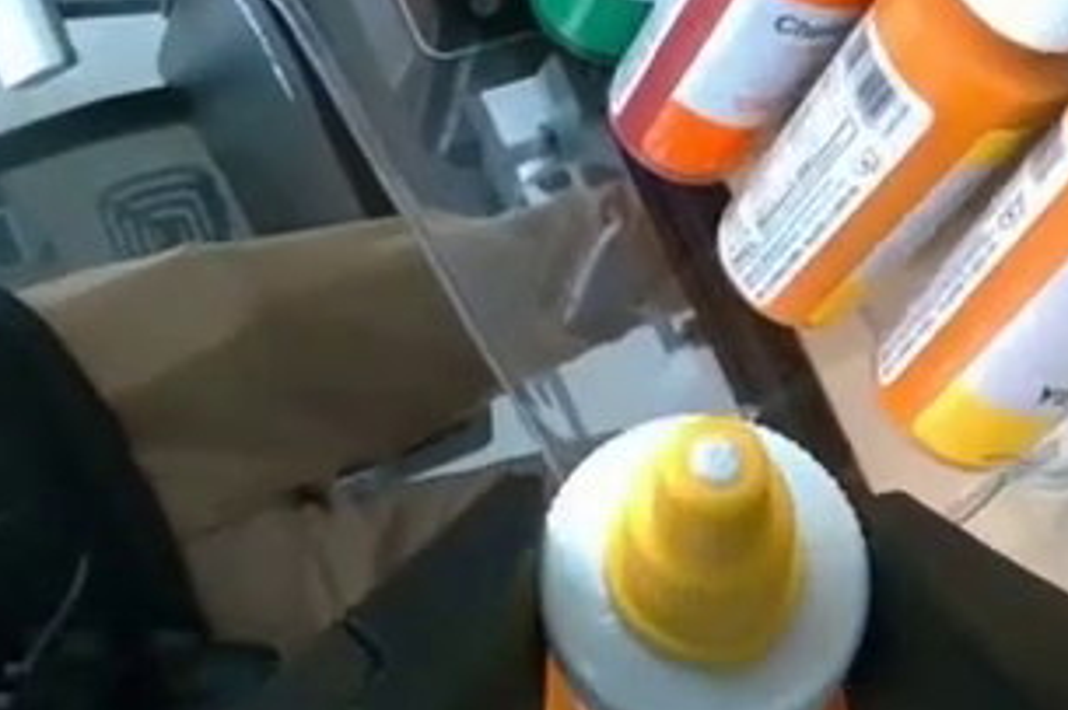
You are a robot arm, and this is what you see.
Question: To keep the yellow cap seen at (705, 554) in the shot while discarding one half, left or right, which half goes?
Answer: left

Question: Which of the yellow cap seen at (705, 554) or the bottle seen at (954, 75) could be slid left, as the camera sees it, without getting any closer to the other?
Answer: the yellow cap

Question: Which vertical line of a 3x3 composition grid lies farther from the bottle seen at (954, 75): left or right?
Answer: left

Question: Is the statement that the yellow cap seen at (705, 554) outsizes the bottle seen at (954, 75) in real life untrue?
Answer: yes

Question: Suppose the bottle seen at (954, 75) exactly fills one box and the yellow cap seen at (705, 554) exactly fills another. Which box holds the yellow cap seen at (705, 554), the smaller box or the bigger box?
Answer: the smaller box

